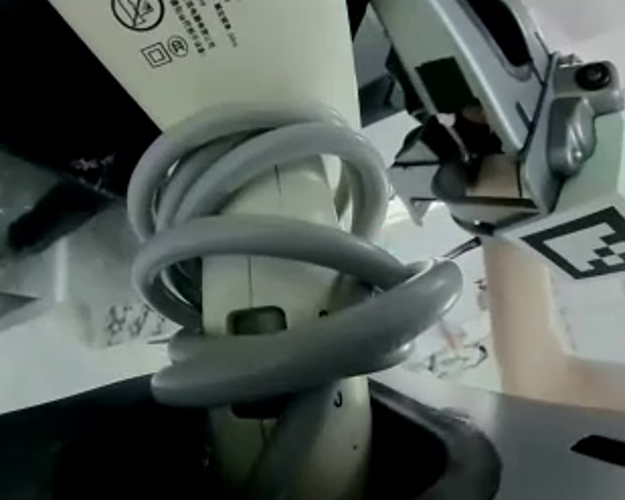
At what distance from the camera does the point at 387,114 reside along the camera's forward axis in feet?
4.495

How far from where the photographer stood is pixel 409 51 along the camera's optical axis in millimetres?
106

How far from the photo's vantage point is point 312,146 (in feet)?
0.318

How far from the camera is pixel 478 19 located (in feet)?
0.311

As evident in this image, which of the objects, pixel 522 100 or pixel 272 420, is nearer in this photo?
pixel 272 420

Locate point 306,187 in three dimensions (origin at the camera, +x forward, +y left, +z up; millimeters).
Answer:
(102, 2, 21)

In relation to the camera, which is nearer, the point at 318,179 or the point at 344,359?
the point at 344,359

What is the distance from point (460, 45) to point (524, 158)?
0.163ft

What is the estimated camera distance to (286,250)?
88 millimetres

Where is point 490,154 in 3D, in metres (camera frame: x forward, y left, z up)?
(0.129, -0.083, 0.041)

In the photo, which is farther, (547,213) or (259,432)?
(547,213)

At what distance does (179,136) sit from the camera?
0.091 meters

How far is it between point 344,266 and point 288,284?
0.061ft

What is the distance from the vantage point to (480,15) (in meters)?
0.117

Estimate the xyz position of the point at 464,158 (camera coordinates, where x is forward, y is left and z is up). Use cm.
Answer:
(14.2, -7.6, 4.3)

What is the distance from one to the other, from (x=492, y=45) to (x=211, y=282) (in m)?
0.138

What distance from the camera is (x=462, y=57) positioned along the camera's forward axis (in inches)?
3.67

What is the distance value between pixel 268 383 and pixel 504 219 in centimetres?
12.8

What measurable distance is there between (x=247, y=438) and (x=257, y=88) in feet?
0.367

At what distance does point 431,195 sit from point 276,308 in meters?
0.121

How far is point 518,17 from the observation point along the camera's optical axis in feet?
0.361
